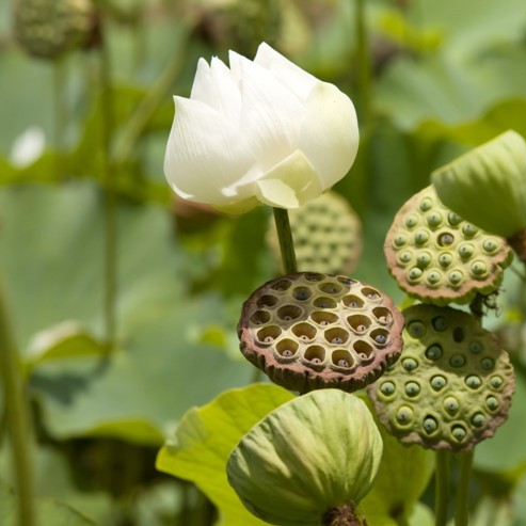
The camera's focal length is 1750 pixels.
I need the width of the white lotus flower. About 12 cm.
